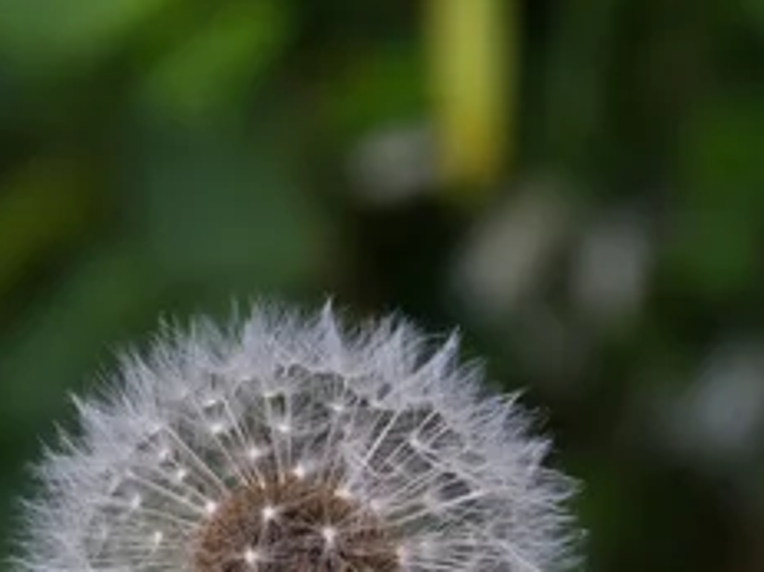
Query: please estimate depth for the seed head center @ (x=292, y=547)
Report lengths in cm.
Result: Approximately 37.0cm
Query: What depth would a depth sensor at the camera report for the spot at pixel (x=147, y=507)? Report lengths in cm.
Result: Approximately 39.4cm
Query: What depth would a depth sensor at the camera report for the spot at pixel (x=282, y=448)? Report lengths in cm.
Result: Approximately 38.4cm
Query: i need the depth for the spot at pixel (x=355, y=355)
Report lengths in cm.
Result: Approximately 40.2cm
